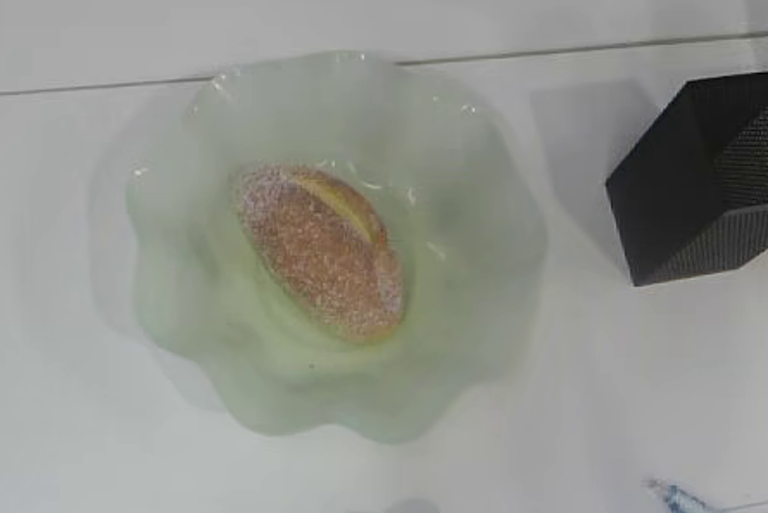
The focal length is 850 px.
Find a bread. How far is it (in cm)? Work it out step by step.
Location: (316, 234)
Edges: (253, 168), (400, 323)
Size in the image = √((400 − 253)² + (323 − 168)²) = 214 px
Real size ≈ 11.5 cm
Distance = focal length × real size ÷ size in the image = 850 × 11.5 ÷ 214 = 45.7 cm
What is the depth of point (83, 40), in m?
0.502
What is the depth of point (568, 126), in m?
0.537
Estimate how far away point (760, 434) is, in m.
0.505
